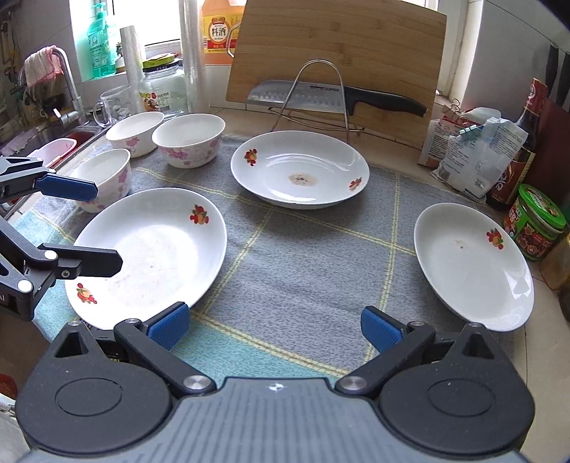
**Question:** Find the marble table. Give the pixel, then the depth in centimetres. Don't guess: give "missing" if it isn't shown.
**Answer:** missing

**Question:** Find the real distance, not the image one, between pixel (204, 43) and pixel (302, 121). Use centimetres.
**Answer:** Straight line: 28.9 centimeters.

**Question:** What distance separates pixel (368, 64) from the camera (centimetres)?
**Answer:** The camera is 32.4 centimeters from pixel (368, 64).

